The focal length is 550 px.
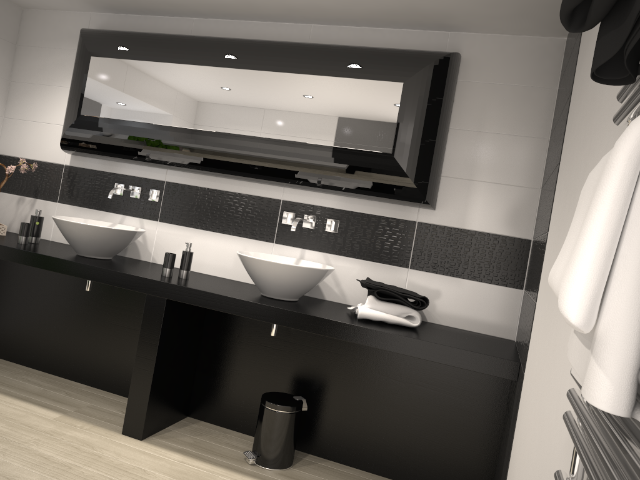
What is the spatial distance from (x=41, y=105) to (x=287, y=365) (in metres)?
2.68

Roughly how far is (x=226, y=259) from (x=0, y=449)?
156 cm

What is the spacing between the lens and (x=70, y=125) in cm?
370

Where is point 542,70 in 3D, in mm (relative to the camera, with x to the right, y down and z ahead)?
(1232, -838, 3063)

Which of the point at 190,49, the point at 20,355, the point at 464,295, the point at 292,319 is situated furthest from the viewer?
the point at 20,355

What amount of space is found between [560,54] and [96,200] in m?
3.12

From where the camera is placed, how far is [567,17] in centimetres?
76

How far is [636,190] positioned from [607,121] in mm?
779

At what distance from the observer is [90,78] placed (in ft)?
12.0

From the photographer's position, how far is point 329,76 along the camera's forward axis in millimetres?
3161

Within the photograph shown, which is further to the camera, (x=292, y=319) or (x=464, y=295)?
(x=464, y=295)

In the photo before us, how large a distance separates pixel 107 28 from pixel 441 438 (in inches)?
137

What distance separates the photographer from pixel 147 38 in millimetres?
3602

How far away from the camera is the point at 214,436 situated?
3149 millimetres

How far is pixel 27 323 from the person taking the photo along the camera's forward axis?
12.4 feet

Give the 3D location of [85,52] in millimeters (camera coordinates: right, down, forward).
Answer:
(-1568, -1129, 3702)

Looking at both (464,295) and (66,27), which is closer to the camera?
(464,295)

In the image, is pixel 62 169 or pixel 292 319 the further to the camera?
pixel 62 169

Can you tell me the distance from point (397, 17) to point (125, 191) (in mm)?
2138

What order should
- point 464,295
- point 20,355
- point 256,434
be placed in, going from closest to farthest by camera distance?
point 256,434
point 464,295
point 20,355

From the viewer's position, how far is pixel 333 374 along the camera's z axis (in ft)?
10.2

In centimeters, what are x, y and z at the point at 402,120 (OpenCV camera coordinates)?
(45, -55, 302)

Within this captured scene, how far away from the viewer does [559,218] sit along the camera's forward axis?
1.84m
